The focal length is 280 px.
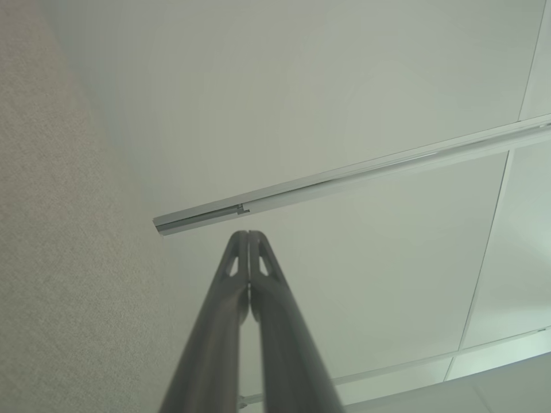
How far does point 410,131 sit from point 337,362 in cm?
99.0

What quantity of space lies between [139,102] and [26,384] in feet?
1.878

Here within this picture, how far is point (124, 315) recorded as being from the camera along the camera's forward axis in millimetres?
270

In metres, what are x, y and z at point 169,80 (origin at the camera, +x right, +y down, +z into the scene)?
(-0.223, -0.269, 0.582)

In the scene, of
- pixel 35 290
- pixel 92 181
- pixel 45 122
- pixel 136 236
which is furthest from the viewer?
pixel 136 236

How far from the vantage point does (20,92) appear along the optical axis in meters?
0.210

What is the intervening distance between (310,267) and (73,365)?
2.595ft

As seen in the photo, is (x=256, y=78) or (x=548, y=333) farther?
(x=548, y=333)

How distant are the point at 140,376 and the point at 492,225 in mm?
1111

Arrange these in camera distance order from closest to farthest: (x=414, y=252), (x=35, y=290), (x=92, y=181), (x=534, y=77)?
(x=35, y=290) → (x=92, y=181) → (x=534, y=77) → (x=414, y=252)

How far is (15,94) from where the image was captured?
204 mm

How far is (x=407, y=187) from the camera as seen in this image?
33.24 inches

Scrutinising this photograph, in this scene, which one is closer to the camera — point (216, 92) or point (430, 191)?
point (216, 92)

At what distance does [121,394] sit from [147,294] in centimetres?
11.8

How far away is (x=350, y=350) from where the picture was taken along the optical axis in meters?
1.182

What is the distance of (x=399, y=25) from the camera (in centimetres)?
61.9

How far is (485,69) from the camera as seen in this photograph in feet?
2.310

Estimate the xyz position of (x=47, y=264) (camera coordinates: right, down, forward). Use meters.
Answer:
(-0.170, 0.043, 0.192)

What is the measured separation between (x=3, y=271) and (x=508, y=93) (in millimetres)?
1027

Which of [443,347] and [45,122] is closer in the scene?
[45,122]

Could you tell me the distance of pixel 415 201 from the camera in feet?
2.861

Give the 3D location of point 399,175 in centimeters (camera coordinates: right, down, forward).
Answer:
(35.1, -9.0, 81.9)

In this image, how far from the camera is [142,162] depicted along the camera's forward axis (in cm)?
65.7
